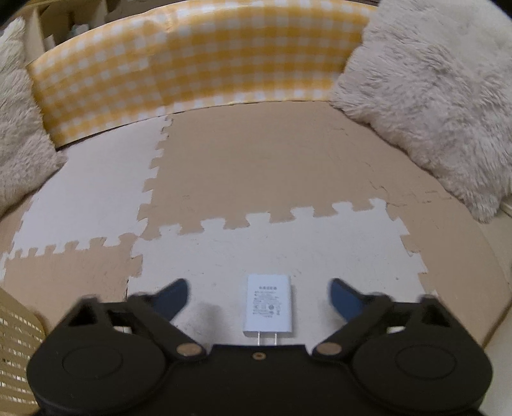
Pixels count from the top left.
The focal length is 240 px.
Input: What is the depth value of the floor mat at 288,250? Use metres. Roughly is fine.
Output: 0.22 metres
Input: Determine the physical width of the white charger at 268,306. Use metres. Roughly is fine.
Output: 0.03 metres
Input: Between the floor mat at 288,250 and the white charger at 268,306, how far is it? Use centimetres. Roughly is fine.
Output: 7 centimetres
